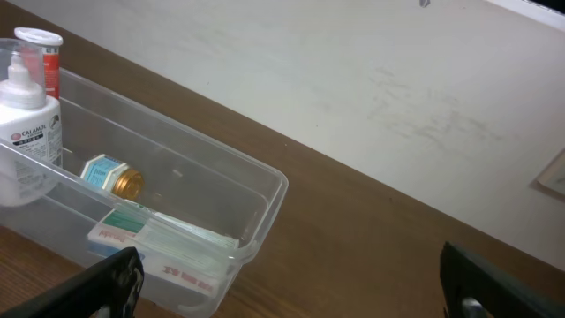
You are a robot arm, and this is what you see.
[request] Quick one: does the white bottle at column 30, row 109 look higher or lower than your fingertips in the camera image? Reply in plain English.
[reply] The white bottle at column 30, row 109 is higher in the camera image.
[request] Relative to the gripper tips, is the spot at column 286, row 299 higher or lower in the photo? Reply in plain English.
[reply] The spot at column 286, row 299 is lower in the photo.
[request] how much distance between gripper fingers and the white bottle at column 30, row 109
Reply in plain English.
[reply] Looks like 25.7 cm.
